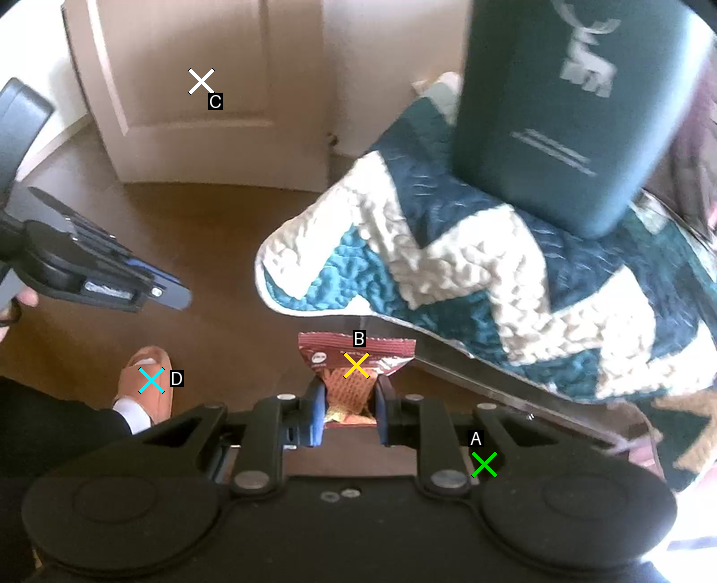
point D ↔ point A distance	595 mm
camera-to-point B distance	132 mm
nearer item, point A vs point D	point A
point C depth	589 mm
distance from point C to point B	810 mm
